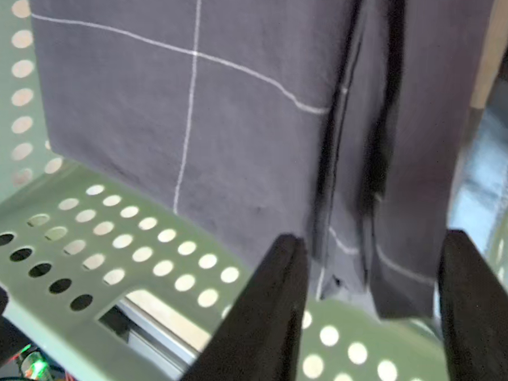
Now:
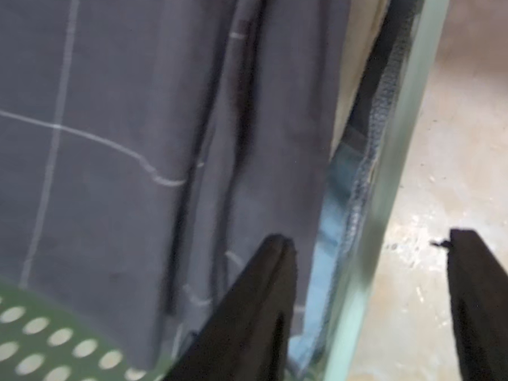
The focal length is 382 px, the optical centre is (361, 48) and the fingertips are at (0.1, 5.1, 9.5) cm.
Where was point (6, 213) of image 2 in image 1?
[157, 140]
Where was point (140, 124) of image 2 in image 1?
[276, 47]
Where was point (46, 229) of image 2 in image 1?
[191, 157]
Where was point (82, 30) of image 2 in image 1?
out of view
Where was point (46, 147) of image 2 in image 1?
[187, 75]
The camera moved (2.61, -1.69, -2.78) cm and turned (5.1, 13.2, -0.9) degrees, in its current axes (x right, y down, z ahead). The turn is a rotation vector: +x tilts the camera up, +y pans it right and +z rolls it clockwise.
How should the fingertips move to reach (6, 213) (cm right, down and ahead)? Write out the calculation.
Match in image 1: (157, 140)
Lens distortion: small, but non-square pixels can throw off triangulation
Estimated depth ≈ 15.0 cm
Right of the camera ≈ -14.0 cm
Down from the camera ≈ 6.1 cm
From the fingertips = (right, down, depth) - fingertips = (-14.0, 6.1, 15.0) - (0.1, 5.1, 9.5) = (-14.1, 1.0, 5.5) cm
Is that point where the fingertips would close? no
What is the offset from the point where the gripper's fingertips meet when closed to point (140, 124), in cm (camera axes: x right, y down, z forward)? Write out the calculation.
Match in image 1: (276, 47)
Lens distortion: small, but non-square pixels can throw off triangulation
Estimated depth ≈ 13.7 cm
Right of the camera = (x - centre x) × depth / focal length = (140 - 361) × 13.7 / 382 = -7.9 cm
Down from the camera = (y - centre y) × depth / focal length = (124 - 48) × 13.7 / 382 = 2.7 cm
From the fingertips = (right, down, depth) - fingertips = (-7.9, 2.7, 13.7) - (0.1, 5.1, 9.5) = (-8.0, -2.4, 4.2) cm
Is that point where the fingertips would close? no
